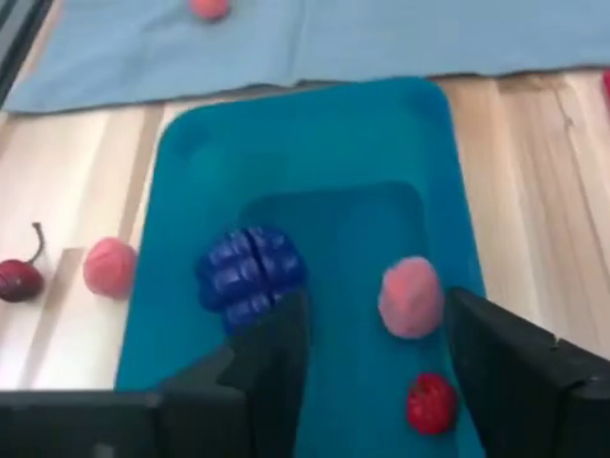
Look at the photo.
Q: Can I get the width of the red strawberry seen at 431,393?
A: 2.0cm
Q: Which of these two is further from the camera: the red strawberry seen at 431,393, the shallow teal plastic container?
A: The shallow teal plastic container
